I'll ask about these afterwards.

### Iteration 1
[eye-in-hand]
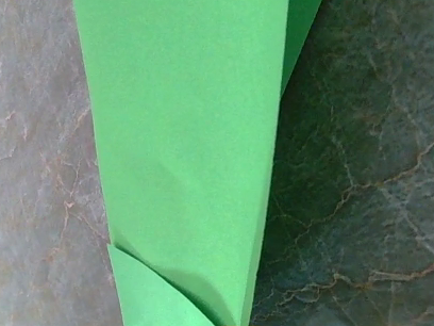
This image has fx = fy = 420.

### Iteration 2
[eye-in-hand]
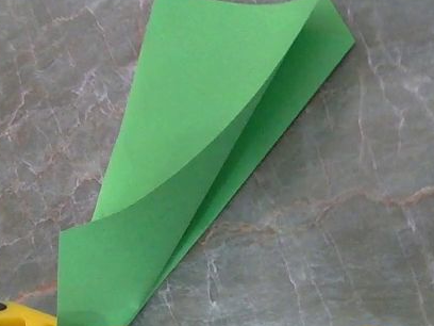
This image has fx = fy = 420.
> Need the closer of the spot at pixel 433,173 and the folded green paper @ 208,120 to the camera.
the spot at pixel 433,173
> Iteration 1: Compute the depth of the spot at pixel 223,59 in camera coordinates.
9.9 cm
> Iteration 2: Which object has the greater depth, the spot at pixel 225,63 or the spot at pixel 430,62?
the spot at pixel 225,63
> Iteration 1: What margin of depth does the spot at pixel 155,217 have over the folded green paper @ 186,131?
2.2 cm
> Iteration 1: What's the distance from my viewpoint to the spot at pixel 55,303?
27.8 cm
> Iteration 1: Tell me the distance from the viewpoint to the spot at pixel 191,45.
10.6 cm
